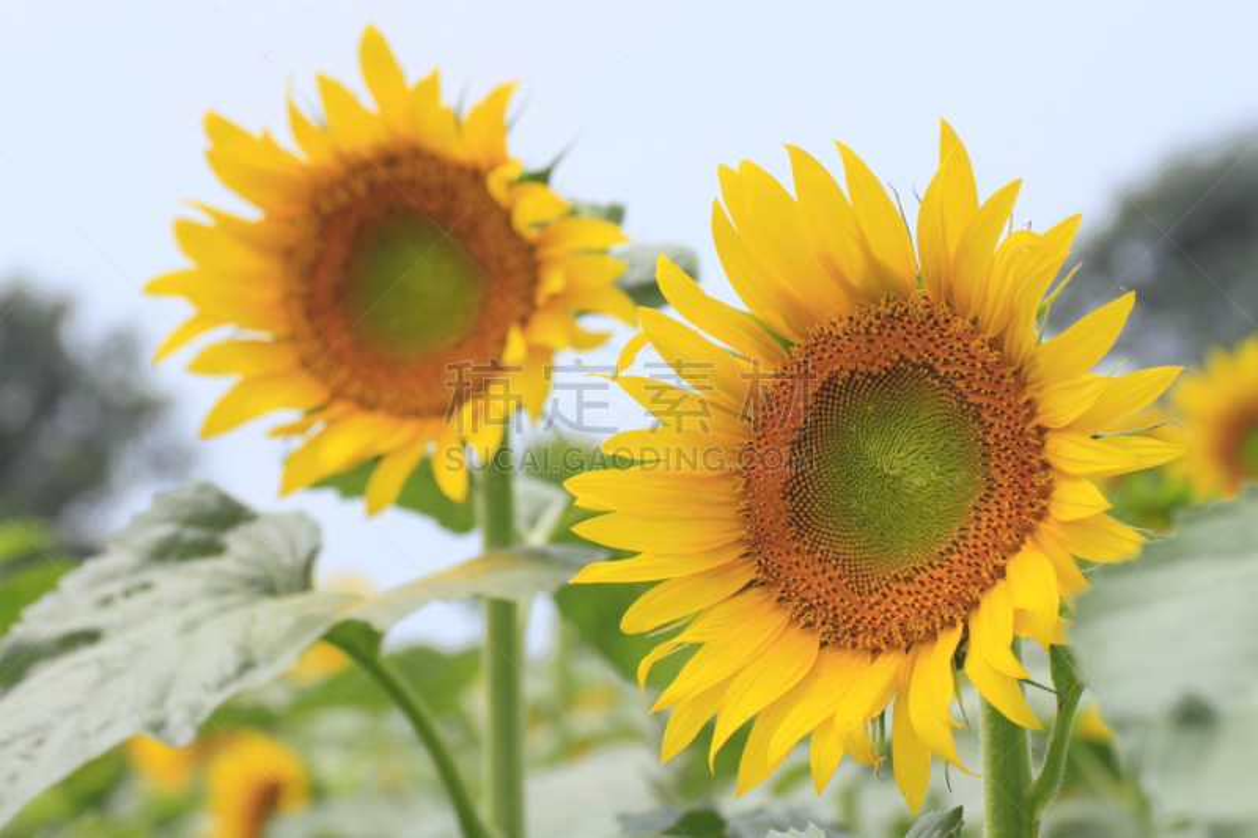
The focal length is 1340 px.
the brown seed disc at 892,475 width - 0.093 m.
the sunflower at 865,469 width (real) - 0.200 m.
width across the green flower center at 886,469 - 0.060 m.
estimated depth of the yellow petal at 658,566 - 0.415 m.
